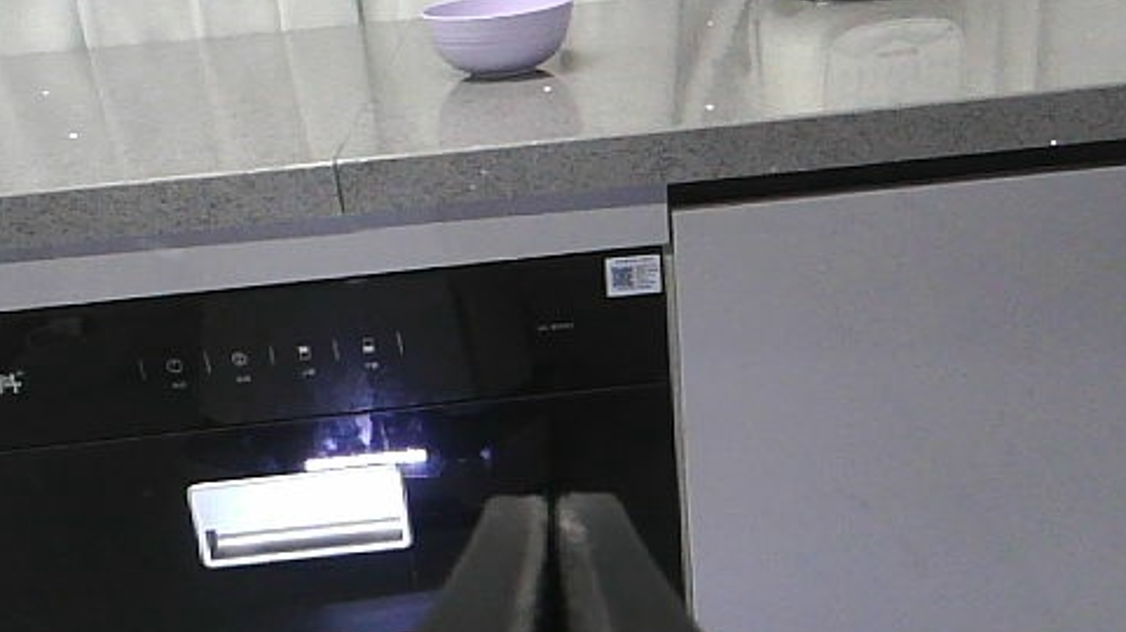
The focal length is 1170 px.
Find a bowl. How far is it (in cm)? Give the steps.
Pixel: (499, 33)
Edges: (431, 33), (565, 33)
Span in pixels = 565 - 431 = 134 px
Real span ≈ 11.2 cm
Distance from the camera = focal length × real span / span in pixels = 1170 × 11.2 / 134 = 97.8 cm
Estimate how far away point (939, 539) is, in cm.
93.4
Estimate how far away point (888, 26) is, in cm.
105.3
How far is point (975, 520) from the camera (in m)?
0.928
